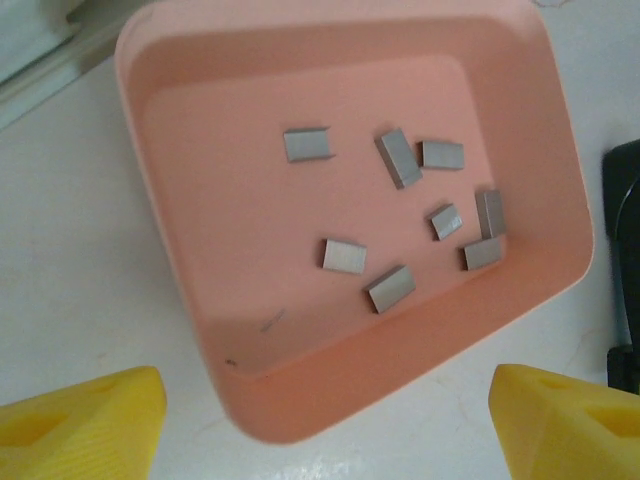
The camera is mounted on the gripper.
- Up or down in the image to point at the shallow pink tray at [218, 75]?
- Up
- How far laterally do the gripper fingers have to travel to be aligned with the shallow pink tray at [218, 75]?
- 0.041 m to the left
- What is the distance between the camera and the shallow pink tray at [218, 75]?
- 0.149 m
